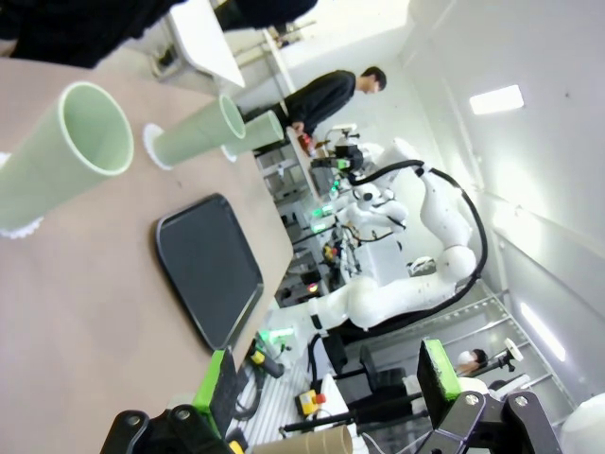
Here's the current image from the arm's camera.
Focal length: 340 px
Determine whether the surface at <530, 25> is located at a distance greater than 100cm from the camera. (yes/no) Answer: Yes
Determine whether the surface at <208, 42> is located at a distance greater than 320cm from the camera. (yes/no) Answer: No
Determine whether the surface at <518, 218> is located at a distance greater than 150cm from the camera. (yes/no) Answer: Yes
Determine whether the surface at <527, 274> is located at a distance greater than 260cm from the camera. (yes/no) Answer: Yes
Determine whether the surface at <21, 360> is located at a distance greater than 9.5cm from the camera. (yes/no) Answer: Yes
Determine whether the surface at <529, 295> is located at a distance greater than 800cm from the camera. (yes/no) Answer: No
